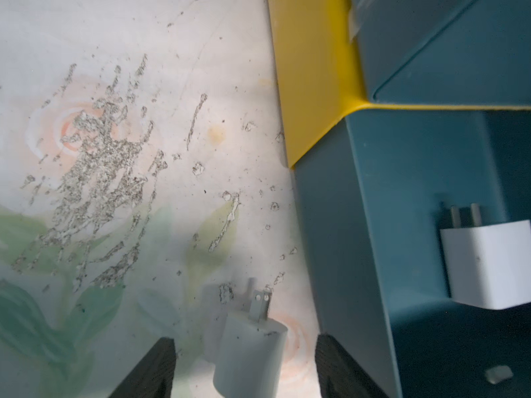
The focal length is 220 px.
Q: Which side would I find the white plug at (494, 277) on relative to my fingers, left or right?
A: Right
Q: Estimate how far from the lens the white plug at (494, 277) is.
A: 0.14 m
